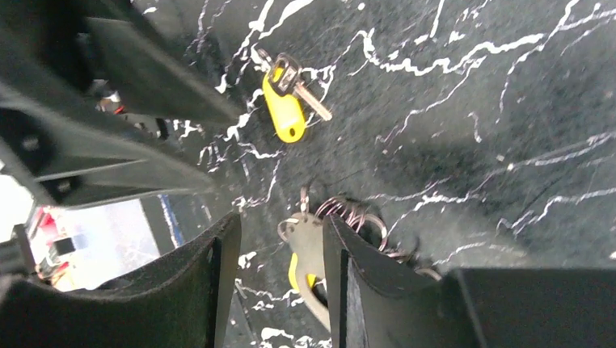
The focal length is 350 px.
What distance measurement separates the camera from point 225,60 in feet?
0.845

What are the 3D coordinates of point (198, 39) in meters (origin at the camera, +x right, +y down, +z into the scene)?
(-0.086, -0.106, 0.274)

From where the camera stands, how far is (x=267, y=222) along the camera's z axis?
0.858ft

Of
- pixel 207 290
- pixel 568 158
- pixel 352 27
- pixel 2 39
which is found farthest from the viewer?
pixel 352 27

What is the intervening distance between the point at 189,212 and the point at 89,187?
168mm

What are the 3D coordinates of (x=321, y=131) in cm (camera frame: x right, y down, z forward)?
(0.8, -2.6, 21.3)

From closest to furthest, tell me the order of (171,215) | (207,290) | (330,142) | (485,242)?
(207,290), (485,242), (330,142), (171,215)

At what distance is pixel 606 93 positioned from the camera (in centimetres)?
12.7

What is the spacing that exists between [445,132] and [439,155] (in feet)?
0.038

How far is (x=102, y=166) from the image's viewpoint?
0.521 ft

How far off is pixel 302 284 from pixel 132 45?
0.178 m

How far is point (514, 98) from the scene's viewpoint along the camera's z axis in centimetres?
14.5

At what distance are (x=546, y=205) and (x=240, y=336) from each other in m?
0.275

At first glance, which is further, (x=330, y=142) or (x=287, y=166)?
(x=287, y=166)

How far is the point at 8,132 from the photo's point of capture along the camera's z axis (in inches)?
5.33

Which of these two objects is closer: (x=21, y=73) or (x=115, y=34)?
(x=21, y=73)

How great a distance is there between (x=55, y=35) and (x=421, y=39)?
6.63 inches

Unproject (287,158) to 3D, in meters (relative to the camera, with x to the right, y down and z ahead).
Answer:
(-0.014, -0.010, 0.235)

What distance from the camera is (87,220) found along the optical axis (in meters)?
0.568

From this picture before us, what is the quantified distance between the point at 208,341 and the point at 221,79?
214 millimetres

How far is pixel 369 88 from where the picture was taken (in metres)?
0.187

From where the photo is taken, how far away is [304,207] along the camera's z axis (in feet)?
0.756

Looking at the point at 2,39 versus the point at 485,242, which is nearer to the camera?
the point at 2,39
